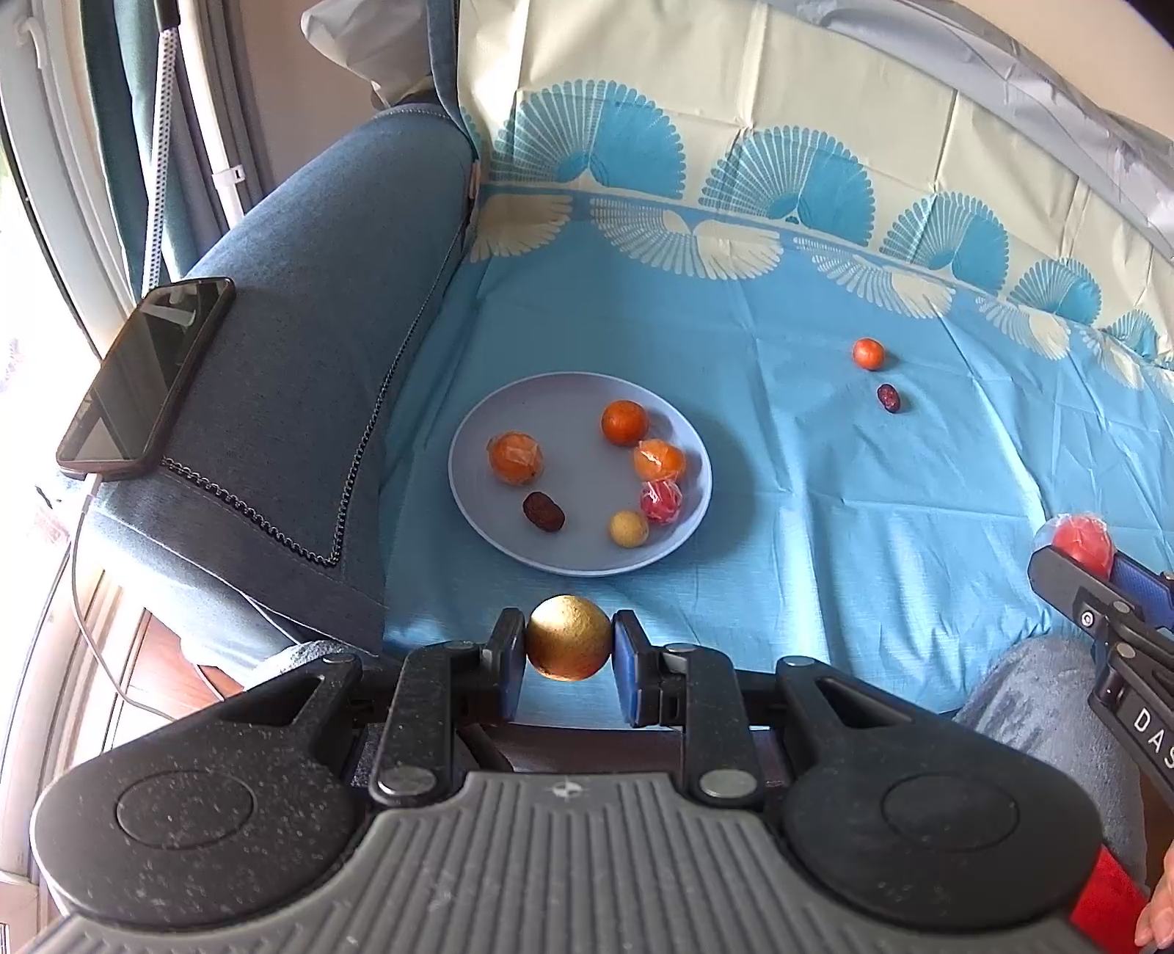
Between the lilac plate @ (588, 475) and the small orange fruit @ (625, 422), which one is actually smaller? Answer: The small orange fruit
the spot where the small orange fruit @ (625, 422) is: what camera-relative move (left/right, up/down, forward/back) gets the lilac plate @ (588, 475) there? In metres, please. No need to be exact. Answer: 0.03 metres to the right, 0.04 metres up, 0.01 metres forward
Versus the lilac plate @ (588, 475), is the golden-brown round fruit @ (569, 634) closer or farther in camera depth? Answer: Closer
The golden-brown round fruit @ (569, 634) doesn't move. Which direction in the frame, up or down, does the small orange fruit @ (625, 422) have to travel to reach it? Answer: Down
